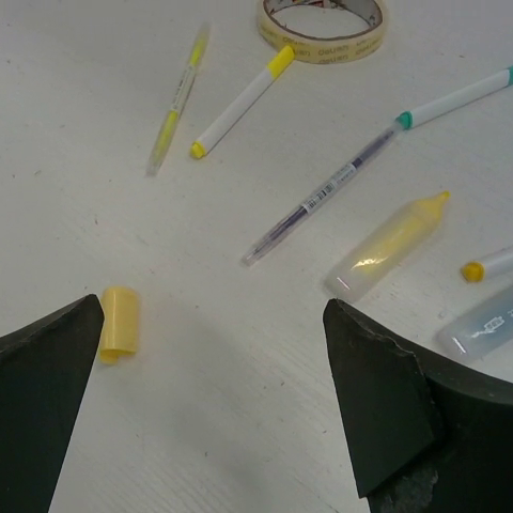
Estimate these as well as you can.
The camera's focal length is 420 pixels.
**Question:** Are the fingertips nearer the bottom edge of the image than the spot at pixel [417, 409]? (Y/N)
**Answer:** N.

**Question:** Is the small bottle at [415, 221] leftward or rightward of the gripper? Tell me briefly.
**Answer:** Hmm, right.

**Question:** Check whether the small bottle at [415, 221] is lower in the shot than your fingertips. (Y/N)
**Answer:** N.

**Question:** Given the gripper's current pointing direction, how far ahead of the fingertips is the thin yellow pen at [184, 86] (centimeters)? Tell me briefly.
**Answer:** Still 23.9cm.

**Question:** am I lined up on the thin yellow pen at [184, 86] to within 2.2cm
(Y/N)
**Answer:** N

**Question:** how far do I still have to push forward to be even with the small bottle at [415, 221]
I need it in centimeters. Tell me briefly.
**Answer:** 10.7cm along the approach axis.

